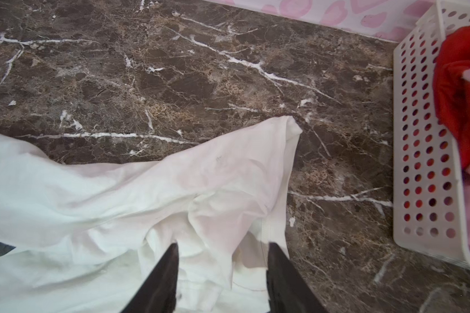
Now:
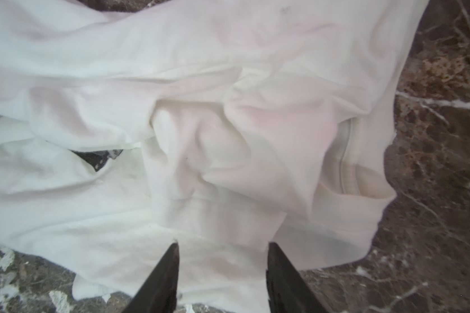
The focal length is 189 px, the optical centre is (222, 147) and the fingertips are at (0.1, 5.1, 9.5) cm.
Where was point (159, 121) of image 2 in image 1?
[149, 236]
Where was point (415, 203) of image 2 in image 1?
[311, 266]
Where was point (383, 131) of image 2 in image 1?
[281, 220]
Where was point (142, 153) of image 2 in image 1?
[138, 254]
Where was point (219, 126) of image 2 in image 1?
[185, 230]
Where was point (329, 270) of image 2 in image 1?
out of view
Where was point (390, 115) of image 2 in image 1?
[284, 210]
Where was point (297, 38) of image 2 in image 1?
[226, 174]
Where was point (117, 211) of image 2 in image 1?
[113, 293]
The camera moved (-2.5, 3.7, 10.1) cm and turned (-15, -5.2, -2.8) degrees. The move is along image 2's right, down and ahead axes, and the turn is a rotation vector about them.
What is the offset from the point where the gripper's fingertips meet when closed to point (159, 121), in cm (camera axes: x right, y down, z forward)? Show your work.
Match in image 1: (149, 236)
Lens distortion: small, but non-square pixels can throw off triangulation
Estimated depth ≈ 11.7 cm
Right of the camera = (x - centre x) * depth / focal length = (159 - 222) * 11.7 / 189 = -3.9 cm
Down from the camera = (y - centre y) * depth / focal length = (121 - 147) * 11.7 / 189 = -1.6 cm
Offset = (right, down, depth) - fingertips = (-3.9, -1.6, 11.7) - (0.1, 5.1, 9.5) = (-4.0, -6.7, 2.2) cm
Between the fingers? no
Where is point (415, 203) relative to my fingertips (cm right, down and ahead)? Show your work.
Match in image 1: (311, 266)
Lens distortion: small
Corrected for the turn = (311, 266) rotated by (15, 5.2, 2.8) degrees = (316, 213)
Parallax in x = 316 - 415 = -99 px
Pixels from centre = 316 - 222 = 94 px
Depth = (focal length * move right - pixels from centre * move ahead) / parallax = (189 * (-2.5) - 94 * 10.1) / (-99) = (-472.5 - 949.4) / (-99) = -1421.9 / (-99) = 14.4 cm
Right of the camera ≈ 14.8 cm
Down from the camera ≈ 4.0 cm
Offset = (right, down, depth) - fingertips = (14.8, 4.0, 14.4) - (0.1, 5.1, 9.5) = (14.7, -1.1, 4.9) cm
Between the fingers? no
